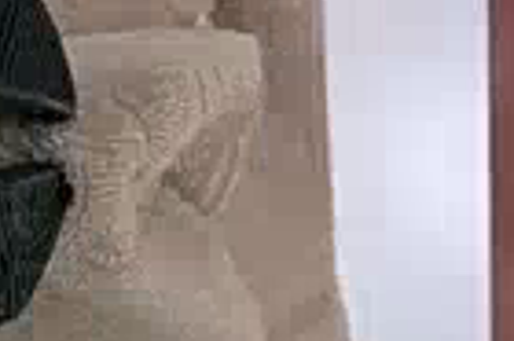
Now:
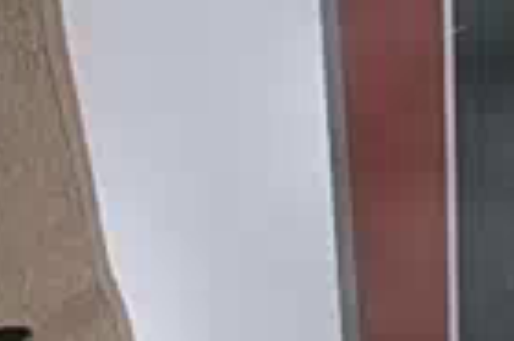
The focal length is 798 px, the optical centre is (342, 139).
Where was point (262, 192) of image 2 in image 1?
[437, 273]
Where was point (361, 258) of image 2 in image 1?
hidden
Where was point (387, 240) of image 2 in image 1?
hidden
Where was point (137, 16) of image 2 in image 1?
[355, 121]
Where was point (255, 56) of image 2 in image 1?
[437, 149]
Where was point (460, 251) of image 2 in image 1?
out of view
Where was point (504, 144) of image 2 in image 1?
out of view
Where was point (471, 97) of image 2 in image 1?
out of view
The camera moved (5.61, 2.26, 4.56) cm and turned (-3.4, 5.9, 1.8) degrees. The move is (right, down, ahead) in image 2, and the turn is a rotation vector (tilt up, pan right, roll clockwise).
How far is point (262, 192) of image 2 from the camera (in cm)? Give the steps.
Match in image 1: (437, 273)
Lens distortion: small
Corrected for the turn = (437, 273) rotated by (3.4, -5.9, -1.8) degrees = (357, 222)
Shift in x = 357 − 262 = 95 px
Pixels from centre = 357 − 342 = 15 px
Depth = (focal length × move right − pixels from centre × move ahead) ÷ shift = (798 × 5.61 − 15 × 4.56) ÷ 95 = (4476.78 − 68.4) ÷ 95 = 4408.38 ÷ 95 = 46.4 cm
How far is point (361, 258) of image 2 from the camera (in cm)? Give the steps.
Match in image 1: hidden, so can't triangulate
Depth ≈ 281.9 cm
